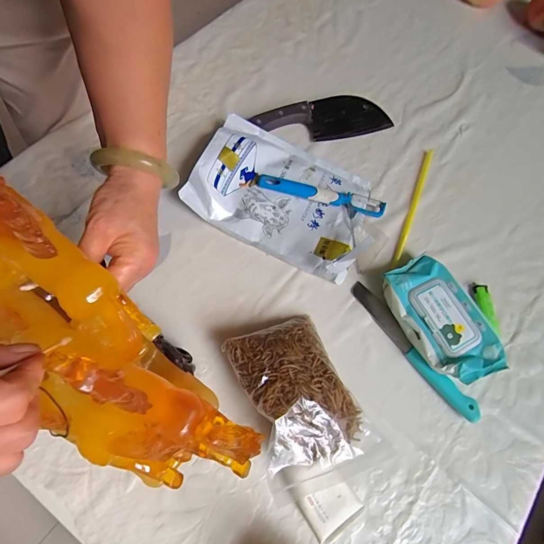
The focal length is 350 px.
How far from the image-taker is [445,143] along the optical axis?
62.8cm

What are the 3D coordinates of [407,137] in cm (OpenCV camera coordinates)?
(22.3, -21.9, 60.3)

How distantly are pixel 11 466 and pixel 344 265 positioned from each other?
0.36 metres

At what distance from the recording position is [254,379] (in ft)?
1.19

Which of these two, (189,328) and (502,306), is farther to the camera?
(502,306)

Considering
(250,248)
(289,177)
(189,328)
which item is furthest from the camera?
(289,177)

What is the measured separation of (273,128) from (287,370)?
377 mm

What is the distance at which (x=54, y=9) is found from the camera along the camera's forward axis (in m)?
0.41

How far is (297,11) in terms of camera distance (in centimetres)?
70.9

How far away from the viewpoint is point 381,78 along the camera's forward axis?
653mm

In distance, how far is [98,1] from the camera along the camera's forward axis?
27.2cm

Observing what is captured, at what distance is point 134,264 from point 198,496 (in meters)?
0.26

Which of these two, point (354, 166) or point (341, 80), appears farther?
point (341, 80)

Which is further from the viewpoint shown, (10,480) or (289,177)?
(10,480)

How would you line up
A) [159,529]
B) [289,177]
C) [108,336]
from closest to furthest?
1. [108,336]
2. [159,529]
3. [289,177]

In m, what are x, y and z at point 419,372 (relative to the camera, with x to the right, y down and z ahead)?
(0.185, 0.129, 0.435)

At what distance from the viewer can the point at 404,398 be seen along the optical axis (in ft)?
1.36

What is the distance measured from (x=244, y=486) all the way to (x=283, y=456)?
71 millimetres

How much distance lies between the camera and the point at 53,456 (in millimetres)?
344

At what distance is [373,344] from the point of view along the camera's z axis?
445 mm

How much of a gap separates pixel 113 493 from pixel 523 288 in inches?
22.95

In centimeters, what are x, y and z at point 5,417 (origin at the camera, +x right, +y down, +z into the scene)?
(-12.1, 6.6, 14.8)

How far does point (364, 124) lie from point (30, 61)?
1.563 feet
